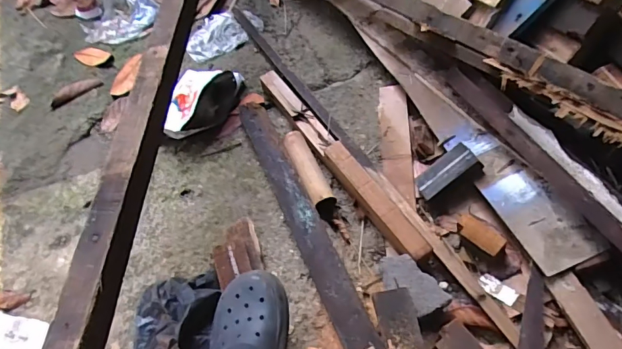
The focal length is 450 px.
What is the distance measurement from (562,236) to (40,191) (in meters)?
1.059

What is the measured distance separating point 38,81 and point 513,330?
1.253m

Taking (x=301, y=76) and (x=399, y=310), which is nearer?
(x=399, y=310)

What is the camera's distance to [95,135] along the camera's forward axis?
1107 millimetres

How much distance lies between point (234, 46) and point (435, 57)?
1.737ft

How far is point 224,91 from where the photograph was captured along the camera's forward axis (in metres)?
1.102

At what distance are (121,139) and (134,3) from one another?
31.55 inches

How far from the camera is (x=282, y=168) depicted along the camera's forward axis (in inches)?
35.42

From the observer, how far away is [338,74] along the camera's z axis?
3.626 feet

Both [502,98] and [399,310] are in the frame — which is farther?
[502,98]

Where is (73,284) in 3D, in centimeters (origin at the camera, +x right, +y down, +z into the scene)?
(-27.6, 12.8, 52.1)

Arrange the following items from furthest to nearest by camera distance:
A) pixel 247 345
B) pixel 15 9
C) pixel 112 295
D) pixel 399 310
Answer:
pixel 15 9 → pixel 399 310 → pixel 247 345 → pixel 112 295

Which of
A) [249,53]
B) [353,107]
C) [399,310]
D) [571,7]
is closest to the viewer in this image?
[399,310]

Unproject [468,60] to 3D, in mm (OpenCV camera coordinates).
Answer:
(292, -212, 832)

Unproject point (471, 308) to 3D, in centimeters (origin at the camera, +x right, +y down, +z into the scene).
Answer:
(27.0, 22.7, 75.7)

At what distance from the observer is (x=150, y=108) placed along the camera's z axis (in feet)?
2.201

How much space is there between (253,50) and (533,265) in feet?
2.719

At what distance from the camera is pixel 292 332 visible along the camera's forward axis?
78.4cm

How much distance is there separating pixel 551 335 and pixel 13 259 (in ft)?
3.318

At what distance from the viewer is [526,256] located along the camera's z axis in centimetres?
75.0

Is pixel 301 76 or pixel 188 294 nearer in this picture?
pixel 188 294

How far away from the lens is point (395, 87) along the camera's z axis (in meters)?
0.998

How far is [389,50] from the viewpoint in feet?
3.304
